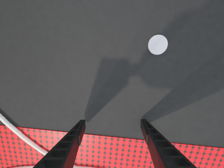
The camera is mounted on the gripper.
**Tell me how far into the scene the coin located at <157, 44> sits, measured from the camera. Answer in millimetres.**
145 mm

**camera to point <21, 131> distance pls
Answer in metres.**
0.192 m

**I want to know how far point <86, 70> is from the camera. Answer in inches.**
6.3 in

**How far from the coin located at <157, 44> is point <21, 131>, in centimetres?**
21.8 cm

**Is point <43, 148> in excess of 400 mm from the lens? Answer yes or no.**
no

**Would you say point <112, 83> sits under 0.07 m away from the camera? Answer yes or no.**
no

